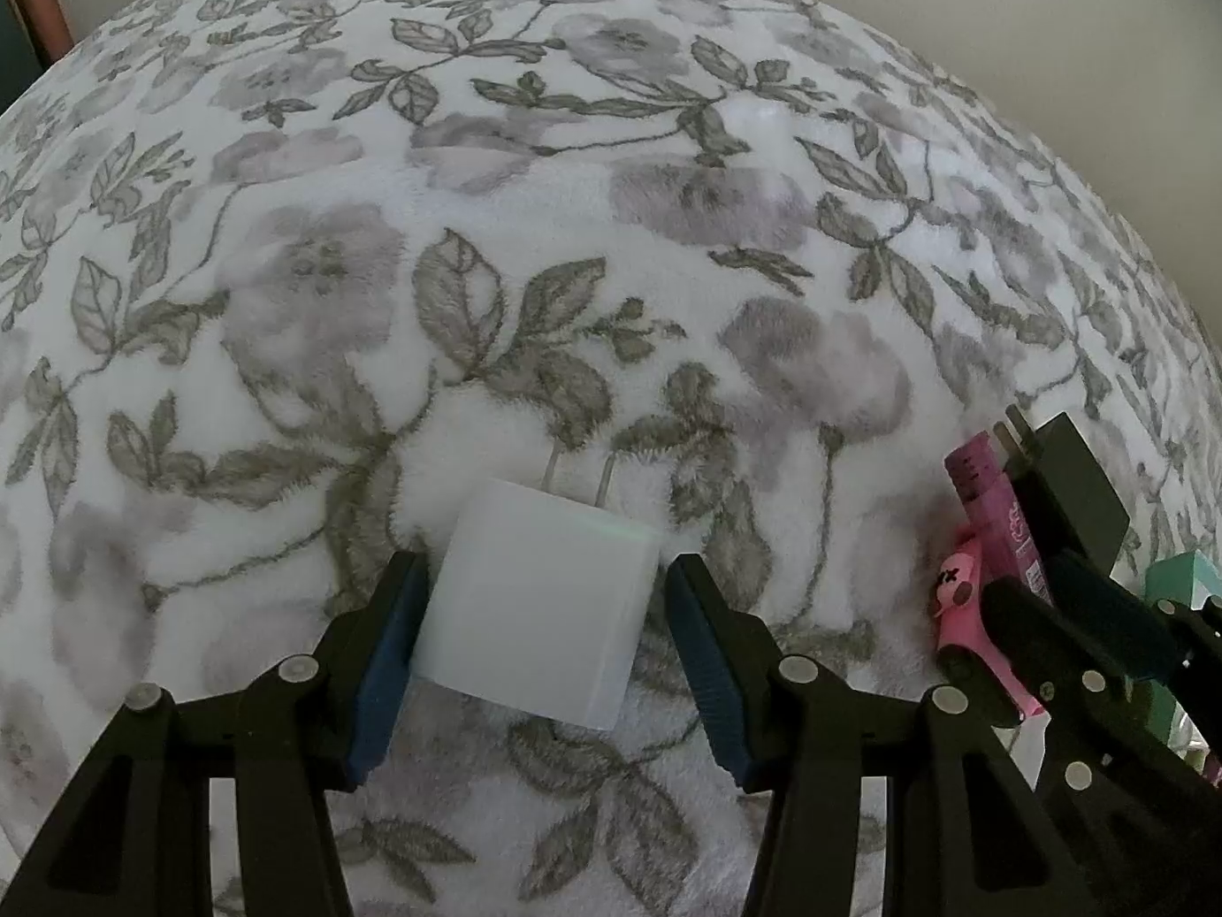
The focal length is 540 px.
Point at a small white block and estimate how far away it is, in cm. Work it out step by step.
Position in the image: (537, 607)
Edges: (439, 573), (640, 632)
Size in pixels = √((640 − 439)² + (632 − 573)²) = 209 px
Actual size ≈ 4.1 cm
Depth = focal length × actual size / size in pixels = 540 × 4.1 / 209 = 10.6 cm
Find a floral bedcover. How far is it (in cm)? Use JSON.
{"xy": [379, 212], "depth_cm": 16.3}
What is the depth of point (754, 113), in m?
0.196
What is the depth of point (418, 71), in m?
0.201
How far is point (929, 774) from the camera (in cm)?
5.0
